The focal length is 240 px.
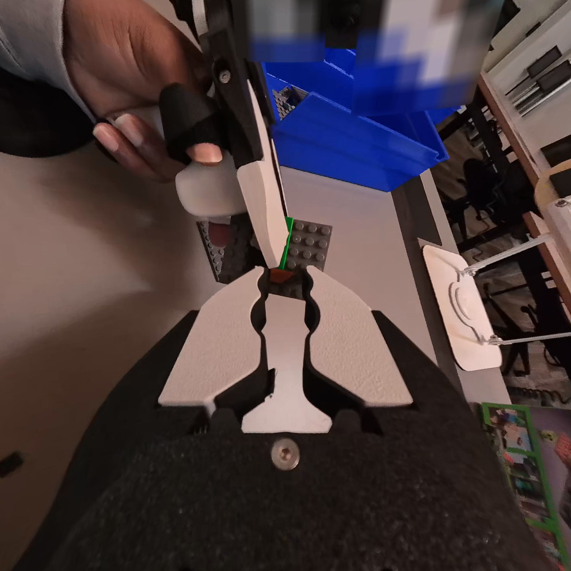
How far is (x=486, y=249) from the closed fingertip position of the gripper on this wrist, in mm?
3472

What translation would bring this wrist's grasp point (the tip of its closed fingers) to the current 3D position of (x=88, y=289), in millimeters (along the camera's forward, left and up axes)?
(30, 143, -11)

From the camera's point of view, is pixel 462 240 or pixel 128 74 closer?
pixel 128 74

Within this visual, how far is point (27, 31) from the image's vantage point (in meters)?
0.130

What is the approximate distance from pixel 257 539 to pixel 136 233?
0.221 metres

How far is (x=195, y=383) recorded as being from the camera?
6.8 centimetres

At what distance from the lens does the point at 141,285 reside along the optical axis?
0.192m

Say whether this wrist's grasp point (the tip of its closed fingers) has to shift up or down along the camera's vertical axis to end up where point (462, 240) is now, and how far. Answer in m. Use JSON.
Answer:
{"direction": "up", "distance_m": 0.430}

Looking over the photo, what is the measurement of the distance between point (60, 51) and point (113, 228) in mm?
106

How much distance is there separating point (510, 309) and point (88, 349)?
3.320 metres

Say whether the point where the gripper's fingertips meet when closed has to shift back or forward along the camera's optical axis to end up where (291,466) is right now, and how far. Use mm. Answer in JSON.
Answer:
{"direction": "back", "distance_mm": 94}

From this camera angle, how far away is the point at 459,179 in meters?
2.020

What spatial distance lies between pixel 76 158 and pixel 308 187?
25.2cm

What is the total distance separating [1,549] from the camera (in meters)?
0.119

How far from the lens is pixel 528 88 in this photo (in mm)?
3563

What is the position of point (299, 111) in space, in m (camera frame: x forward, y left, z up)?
(0.244, -0.015, 0.178)

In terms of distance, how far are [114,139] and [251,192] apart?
95mm

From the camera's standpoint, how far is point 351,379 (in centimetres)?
6.9

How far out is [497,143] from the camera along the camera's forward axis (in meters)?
1.501

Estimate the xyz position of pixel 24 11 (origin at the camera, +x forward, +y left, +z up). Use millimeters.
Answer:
(124, 135, 142)

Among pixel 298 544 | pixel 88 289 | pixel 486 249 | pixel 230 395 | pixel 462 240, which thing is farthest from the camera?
pixel 486 249

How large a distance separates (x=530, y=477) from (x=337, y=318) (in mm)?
411

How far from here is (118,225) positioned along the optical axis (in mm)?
199

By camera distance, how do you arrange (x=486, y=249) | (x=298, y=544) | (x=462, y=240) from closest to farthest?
1. (x=298, y=544)
2. (x=462, y=240)
3. (x=486, y=249)

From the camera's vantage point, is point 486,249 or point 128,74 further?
point 486,249

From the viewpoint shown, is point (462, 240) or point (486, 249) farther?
point (486, 249)

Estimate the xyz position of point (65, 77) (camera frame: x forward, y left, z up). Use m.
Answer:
(0.138, 0.127, 0.120)
